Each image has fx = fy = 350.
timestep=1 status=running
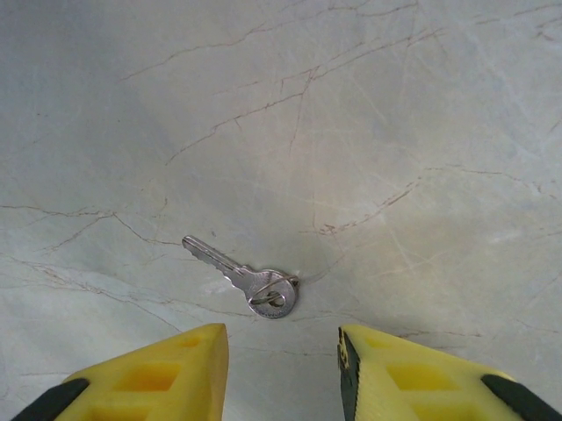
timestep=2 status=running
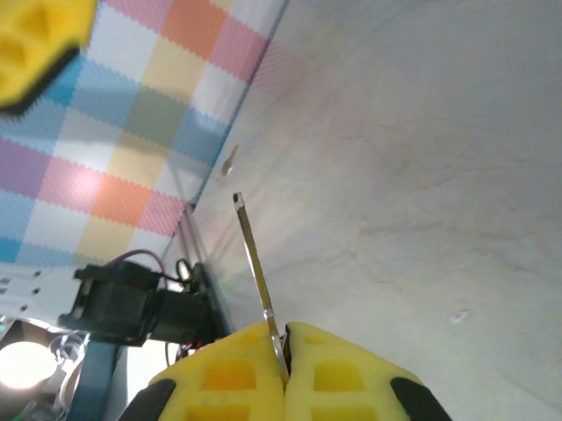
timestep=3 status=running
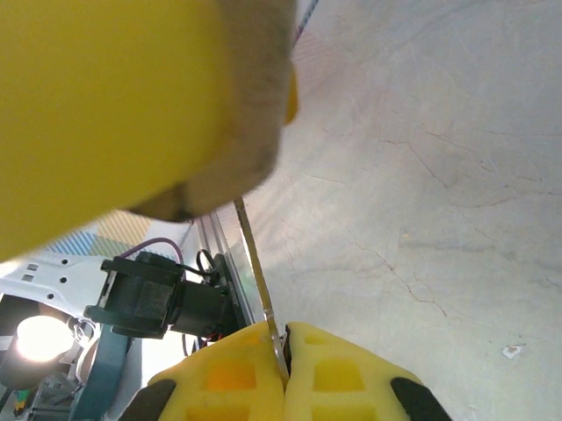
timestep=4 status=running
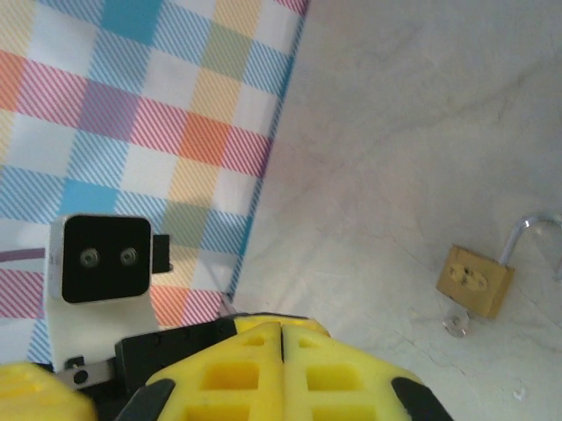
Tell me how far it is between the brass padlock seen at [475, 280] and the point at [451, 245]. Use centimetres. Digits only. 4.7
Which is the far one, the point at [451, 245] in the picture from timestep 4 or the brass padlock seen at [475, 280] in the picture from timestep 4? point at [451, 245] in the picture from timestep 4
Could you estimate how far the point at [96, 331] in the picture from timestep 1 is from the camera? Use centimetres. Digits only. 14.8
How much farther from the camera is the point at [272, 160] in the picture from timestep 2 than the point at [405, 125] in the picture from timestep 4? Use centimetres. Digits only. 6.1
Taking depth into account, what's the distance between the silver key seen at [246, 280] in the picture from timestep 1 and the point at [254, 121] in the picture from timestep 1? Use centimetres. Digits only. 5.3
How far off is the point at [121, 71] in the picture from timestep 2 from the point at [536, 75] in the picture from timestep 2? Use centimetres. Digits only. 58.4
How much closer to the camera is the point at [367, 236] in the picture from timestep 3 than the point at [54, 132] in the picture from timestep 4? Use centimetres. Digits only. 29.8
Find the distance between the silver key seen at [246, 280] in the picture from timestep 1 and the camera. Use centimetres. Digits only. 11.7
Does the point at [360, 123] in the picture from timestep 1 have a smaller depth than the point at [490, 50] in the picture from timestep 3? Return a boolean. true
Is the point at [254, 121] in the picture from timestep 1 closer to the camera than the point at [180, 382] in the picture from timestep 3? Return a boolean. false
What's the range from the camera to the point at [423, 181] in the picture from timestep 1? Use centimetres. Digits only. 9.1
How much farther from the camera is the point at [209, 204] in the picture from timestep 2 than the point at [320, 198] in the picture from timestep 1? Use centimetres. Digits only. 48.0
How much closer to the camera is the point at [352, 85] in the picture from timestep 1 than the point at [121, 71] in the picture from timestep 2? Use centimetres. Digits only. 48.6
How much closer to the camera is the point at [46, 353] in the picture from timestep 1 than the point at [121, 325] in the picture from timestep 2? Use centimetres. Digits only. 18.8
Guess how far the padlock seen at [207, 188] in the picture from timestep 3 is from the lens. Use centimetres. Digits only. 4.2
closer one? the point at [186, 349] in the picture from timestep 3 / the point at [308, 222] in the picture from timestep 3 point at [308, 222] in the picture from timestep 3
